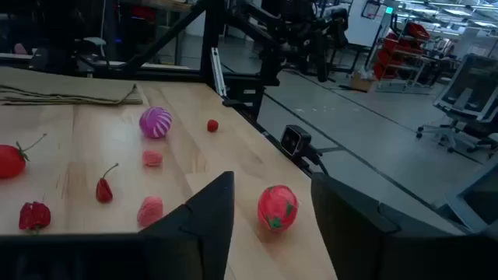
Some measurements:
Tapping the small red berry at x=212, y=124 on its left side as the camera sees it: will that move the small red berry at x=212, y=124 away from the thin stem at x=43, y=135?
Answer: yes
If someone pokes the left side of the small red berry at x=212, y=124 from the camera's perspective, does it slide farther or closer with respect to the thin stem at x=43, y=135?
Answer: farther
